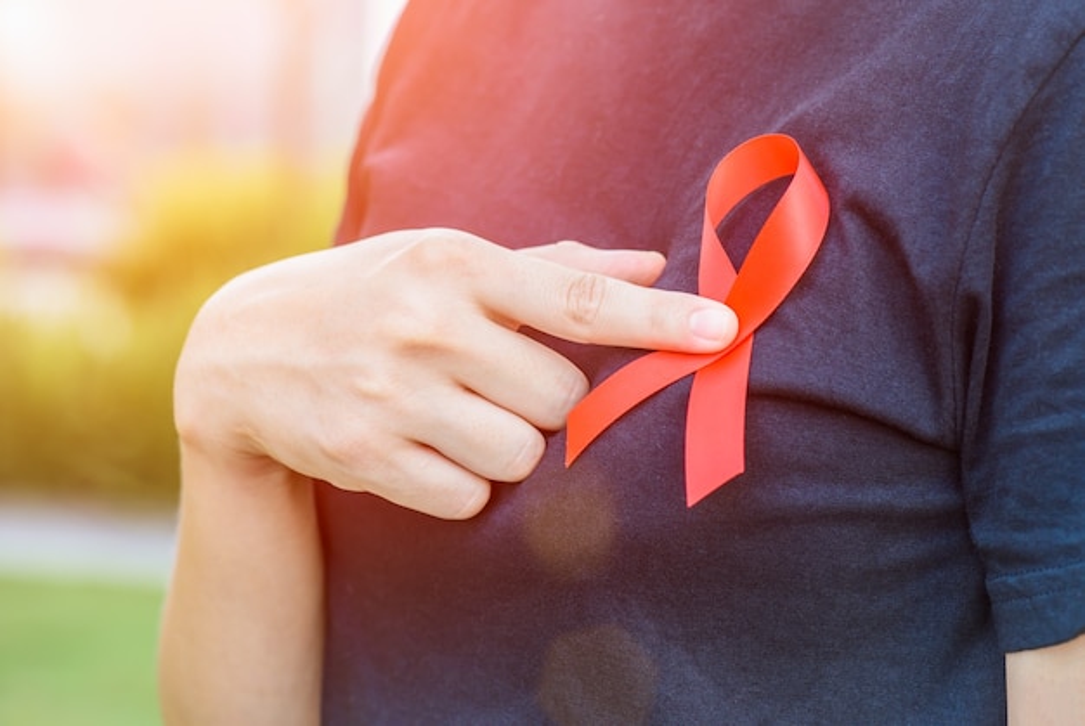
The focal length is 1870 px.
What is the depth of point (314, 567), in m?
0.671
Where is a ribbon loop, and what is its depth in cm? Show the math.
Position in the image: (732, 290)
Opposite edges: (687, 505), (798, 144)
Size in pixels = √((798 - 687)² + (505 - 144)²) = 378 px
True size ≈ 11.2 cm
Distance from the camera = focal length · true size / size in pixels = 1870 · 11.2 / 378 = 55.4 cm
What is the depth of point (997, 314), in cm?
53.5
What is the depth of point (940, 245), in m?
0.537
